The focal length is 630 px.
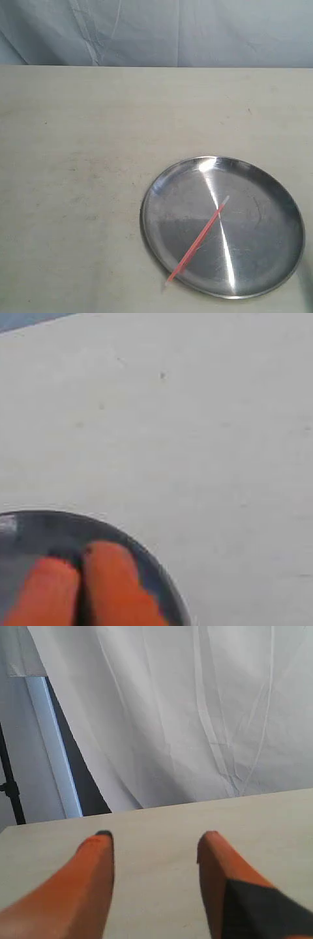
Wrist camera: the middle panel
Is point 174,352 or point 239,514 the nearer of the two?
point 239,514

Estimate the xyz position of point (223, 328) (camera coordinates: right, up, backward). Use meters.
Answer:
(0.061, 0.129, -0.582)

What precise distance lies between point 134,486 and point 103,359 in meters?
0.202

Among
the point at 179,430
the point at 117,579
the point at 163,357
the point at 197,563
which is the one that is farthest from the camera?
the point at 163,357

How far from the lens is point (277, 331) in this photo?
0.549 meters

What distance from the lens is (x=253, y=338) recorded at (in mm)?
550

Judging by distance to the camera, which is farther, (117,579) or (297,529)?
(297,529)

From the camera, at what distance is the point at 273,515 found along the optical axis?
38.2cm

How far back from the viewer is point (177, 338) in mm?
592

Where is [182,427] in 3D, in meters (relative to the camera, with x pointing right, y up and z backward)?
(0.019, 0.032, -0.476)

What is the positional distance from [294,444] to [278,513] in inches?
2.45

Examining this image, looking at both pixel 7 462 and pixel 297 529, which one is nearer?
pixel 297 529

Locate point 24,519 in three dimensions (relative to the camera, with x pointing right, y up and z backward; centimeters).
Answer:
(-8.7, -3.3, -41.2)

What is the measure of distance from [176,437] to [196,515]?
0.088 m

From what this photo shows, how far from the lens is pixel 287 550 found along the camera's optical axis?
35.9 centimetres

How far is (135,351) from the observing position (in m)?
0.595

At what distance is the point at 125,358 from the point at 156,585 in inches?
11.75

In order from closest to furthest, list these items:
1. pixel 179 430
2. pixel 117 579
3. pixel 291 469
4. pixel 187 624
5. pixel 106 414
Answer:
pixel 117 579, pixel 187 624, pixel 291 469, pixel 179 430, pixel 106 414

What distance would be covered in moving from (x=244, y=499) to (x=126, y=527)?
0.075 metres

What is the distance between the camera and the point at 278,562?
356 mm

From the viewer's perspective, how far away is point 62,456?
48.8 centimetres

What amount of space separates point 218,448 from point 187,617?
0.149 meters

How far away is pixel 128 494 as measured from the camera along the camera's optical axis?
0.433m
